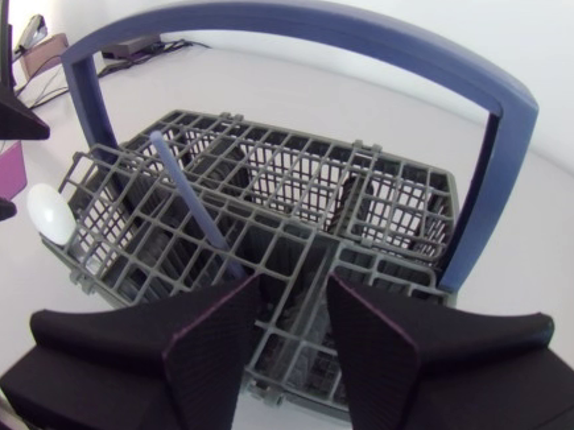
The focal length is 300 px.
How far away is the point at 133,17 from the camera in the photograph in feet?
0.27

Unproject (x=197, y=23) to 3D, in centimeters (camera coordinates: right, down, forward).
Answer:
(-2.9, -5.9, 7.7)

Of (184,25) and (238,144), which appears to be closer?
(184,25)

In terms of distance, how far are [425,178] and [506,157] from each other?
0.10 m

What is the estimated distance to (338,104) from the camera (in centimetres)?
45.4

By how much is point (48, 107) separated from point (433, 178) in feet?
2.86

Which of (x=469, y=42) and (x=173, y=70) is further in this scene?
(x=173, y=70)

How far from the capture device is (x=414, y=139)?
1.275 feet

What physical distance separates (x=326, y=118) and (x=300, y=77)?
0.16 m

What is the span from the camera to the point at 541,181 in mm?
328

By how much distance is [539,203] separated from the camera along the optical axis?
11.80 inches

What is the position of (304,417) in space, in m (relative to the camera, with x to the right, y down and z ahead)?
(0.011, 0.144, 0.178)

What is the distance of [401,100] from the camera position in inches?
18.30

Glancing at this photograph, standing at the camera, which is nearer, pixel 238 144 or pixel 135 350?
pixel 135 350

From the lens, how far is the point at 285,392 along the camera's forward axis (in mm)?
93

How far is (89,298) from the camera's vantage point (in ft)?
0.78

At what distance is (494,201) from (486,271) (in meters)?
0.22

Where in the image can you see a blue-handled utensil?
[193,205]
